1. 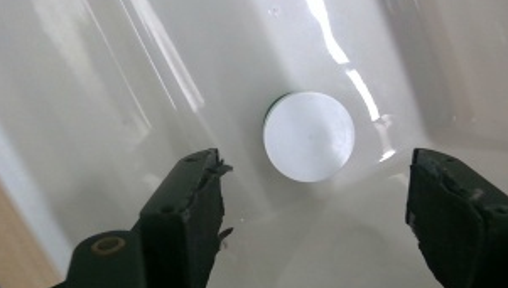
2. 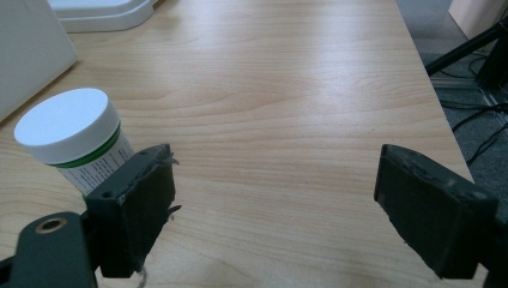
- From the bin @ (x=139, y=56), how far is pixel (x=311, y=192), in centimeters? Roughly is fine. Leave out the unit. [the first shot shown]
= 12
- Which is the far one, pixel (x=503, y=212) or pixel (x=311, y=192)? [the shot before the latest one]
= pixel (x=311, y=192)
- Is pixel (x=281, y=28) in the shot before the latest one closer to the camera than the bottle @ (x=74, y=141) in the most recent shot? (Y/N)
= N
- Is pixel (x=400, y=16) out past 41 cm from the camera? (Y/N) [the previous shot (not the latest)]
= N
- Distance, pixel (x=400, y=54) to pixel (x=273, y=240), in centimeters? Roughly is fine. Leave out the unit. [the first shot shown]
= 13
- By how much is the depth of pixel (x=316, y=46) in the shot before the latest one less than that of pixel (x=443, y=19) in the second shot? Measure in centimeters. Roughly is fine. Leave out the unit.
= 133
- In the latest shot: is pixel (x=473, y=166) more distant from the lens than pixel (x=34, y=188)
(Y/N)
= Y
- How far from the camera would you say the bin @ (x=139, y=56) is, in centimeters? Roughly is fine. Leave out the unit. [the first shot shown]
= 21
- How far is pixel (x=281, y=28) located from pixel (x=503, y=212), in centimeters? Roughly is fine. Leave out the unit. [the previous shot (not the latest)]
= 16
